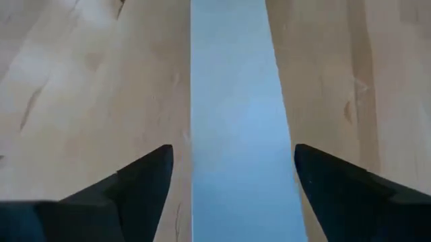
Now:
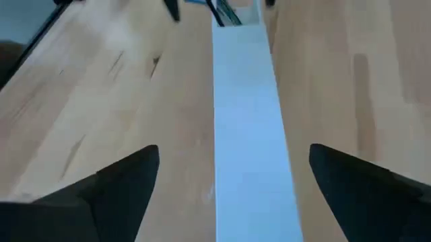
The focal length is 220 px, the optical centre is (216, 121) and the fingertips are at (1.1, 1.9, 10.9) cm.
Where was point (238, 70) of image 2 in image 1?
out of view
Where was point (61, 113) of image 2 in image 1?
[14, 63]
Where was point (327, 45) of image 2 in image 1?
out of view
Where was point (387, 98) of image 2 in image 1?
[384, 24]
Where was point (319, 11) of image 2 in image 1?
out of view
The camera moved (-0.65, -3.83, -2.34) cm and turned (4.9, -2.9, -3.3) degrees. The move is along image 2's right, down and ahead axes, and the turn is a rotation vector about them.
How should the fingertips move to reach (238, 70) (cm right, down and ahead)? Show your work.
Match in image 1: out of view, so can't triangulate
Depth by eye ~ 16.9 cm
Right of the camera = (x - centre x) * depth / focal length = (238 - 216) * 16.9 / 220 = 1.7 cm
Down from the camera = (y - centre y) * depth / focal length = (70 - 121) * 16.9 / 220 = -3.9 cm
From the fingertips = (right, down, depth) - fingertips = (1.7, -3.9, 16.9) - (1.1, 1.9, 10.9) = (0.6, -5.8, 6.0) cm
Would the fingertips close on that exact spot? no
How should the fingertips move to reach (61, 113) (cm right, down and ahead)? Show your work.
Match in image 1: (14, 63)
Lens distortion: small
With the camera's turn undone = (14, 63) rotated by (-4.9, 2.9, 3.3) degrees = (40, 74)
Parallax in y = 74 - 113 = -39 px
Pixels from centre = 74 - 121 = -47 px
Depth = (focal length * move down - pixels from centre * move ahead) / parallax = (220 * (-3.83) - (-47) * (-2.34)) / (-39) = (-842.6 - 109.98) / (-39) = -952.58 / (-39) = 24.4 cm
Right of the camera = (x - centre x) * depth / focal length = (61 - 216) * 24.4 / 220 = -17.2 cm
Down from the camera = (y - centre y) * depth / focal length = (113 - 121) * 24.4 / 220 = -0.9 cm
From the fingertips = (right, down, depth) - fingertips = (-17.2, -0.9, 24.4) - (1.1, 1.9, 10.9) = (-18.3, -2.8, 13.5) cm
Would the fingertips close on that exact spot? no
